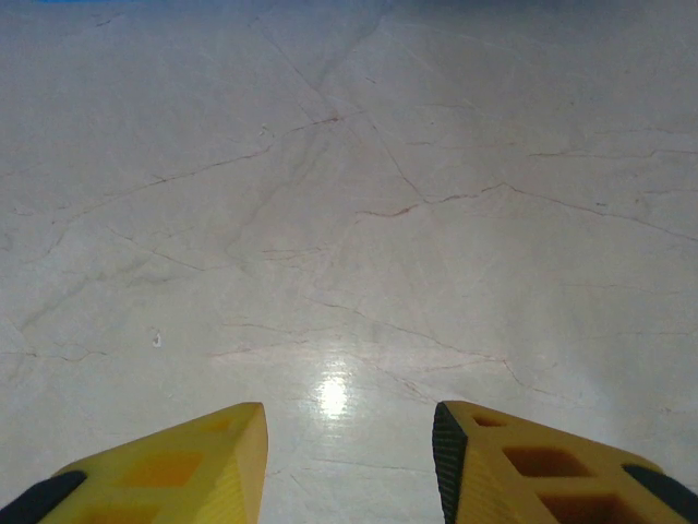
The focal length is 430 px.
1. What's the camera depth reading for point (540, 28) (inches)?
approximately 7 inches
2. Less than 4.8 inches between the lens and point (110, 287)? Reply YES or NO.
NO
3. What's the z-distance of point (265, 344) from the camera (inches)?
approximately 9 inches
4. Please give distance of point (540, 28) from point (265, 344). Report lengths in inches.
approximately 8 inches
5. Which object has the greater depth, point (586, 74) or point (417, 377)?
point (417, 377)
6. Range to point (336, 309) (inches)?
approximately 9 inches
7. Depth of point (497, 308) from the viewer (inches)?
approximately 8 inches
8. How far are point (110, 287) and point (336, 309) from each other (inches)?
approximately 5 inches
